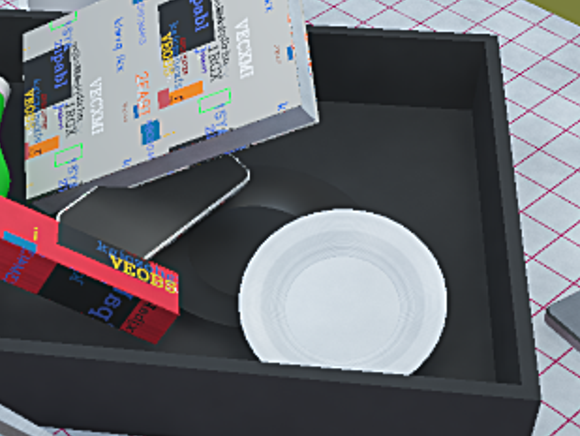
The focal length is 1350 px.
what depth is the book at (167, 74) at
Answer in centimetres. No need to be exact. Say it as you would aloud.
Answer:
one hundred three centimetres
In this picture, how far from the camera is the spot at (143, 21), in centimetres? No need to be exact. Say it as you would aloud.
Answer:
one hundred seven centimetres
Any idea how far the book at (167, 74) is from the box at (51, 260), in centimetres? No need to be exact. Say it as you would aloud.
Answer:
nineteen centimetres
